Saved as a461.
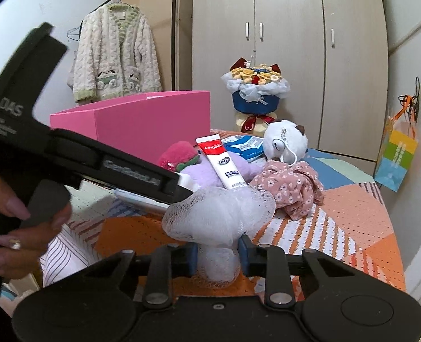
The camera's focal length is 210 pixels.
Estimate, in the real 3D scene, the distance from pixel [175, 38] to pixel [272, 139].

845 millimetres.

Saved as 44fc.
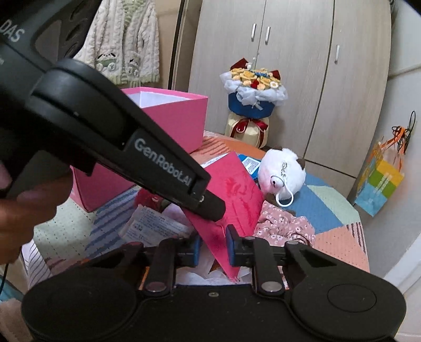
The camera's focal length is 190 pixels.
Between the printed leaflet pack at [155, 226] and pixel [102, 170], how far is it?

104 millimetres.

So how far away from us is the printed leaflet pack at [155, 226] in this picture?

173 millimetres.

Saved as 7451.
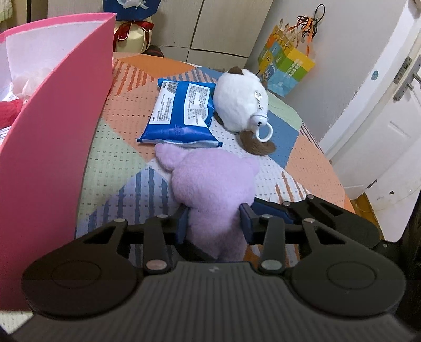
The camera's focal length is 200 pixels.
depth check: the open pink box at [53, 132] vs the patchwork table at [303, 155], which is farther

The patchwork table.

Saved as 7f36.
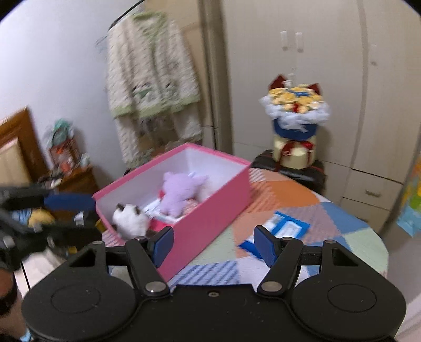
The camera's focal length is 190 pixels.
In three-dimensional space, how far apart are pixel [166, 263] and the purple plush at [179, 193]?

162 millimetres.

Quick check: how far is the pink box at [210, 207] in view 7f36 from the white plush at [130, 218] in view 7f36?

166 millimetres.

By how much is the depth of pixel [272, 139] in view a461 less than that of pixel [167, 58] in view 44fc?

739 millimetres.

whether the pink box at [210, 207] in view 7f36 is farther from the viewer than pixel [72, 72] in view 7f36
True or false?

False.

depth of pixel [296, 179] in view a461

191 millimetres.

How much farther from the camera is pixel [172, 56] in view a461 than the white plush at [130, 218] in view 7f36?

515 millimetres.

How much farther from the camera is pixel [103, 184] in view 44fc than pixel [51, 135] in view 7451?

133 millimetres.

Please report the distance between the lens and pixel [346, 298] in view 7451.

37 millimetres.

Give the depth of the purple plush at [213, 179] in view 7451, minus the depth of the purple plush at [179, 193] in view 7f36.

-268 millimetres.

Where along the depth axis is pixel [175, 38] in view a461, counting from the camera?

856 millimetres.

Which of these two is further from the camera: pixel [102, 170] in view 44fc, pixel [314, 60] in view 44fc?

Pixel [314, 60] in view 44fc.

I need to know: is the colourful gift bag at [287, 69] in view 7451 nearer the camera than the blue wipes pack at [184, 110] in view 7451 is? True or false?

False.

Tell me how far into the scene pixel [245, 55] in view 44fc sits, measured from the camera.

828 millimetres.

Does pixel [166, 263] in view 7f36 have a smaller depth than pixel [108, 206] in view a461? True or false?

False.

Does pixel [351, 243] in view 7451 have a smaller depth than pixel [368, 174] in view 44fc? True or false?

True.

